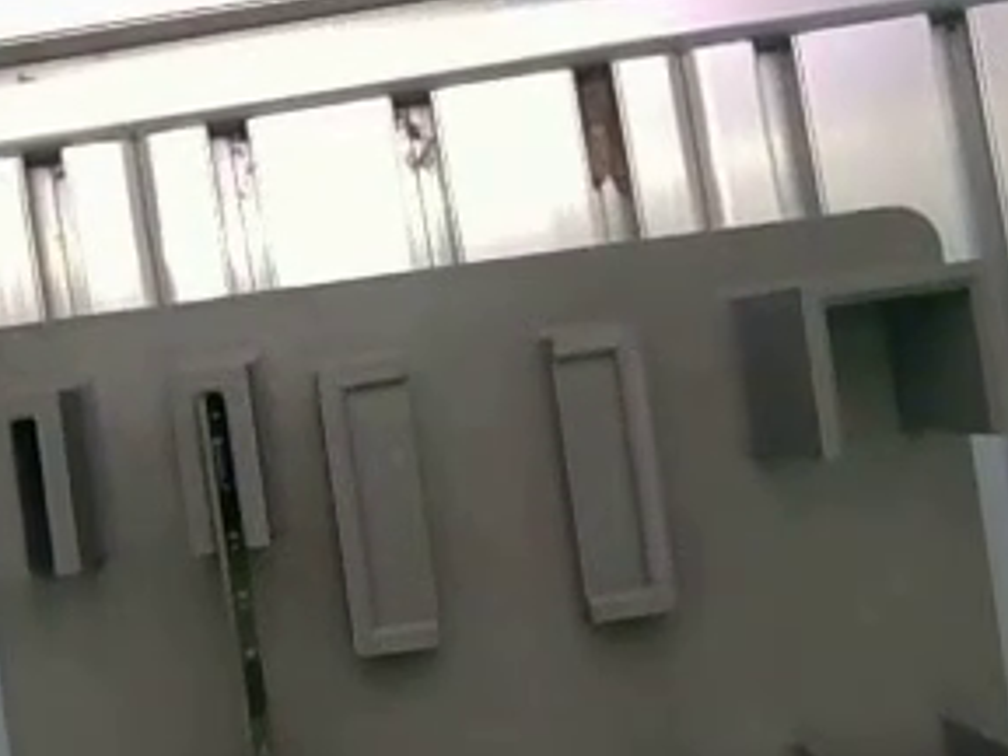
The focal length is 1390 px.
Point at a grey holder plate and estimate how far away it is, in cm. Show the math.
Pixel: (621, 561)
Edge pixels: (10, 708), (985, 578)
Size in pixels = √((985 − 10)² + (708 − 578)²) = 984 px
Physical size ≈ 20.5 cm
Distance from the camera = focal length × physical size ÷ size in pixels = 1390 × 20.5 ÷ 984 = 29.0 cm
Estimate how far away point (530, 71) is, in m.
0.299
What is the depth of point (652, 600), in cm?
27.6
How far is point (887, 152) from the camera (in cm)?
30.0
